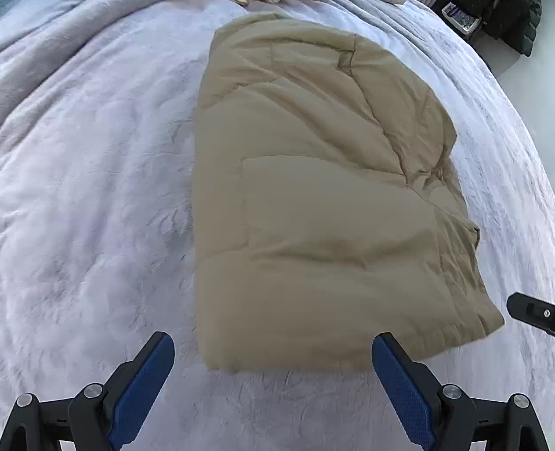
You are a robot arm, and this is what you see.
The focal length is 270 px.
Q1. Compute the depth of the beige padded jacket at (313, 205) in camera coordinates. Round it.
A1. ~7 inches

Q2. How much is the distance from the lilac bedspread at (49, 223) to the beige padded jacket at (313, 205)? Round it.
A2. ~11 inches

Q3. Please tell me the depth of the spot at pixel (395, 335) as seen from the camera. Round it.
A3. ~6 inches

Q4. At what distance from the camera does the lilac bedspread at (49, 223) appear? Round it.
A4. ~9 inches

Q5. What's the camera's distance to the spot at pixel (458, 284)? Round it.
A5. ~7 inches

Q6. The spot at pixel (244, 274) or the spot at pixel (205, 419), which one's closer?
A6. The spot at pixel (244, 274)

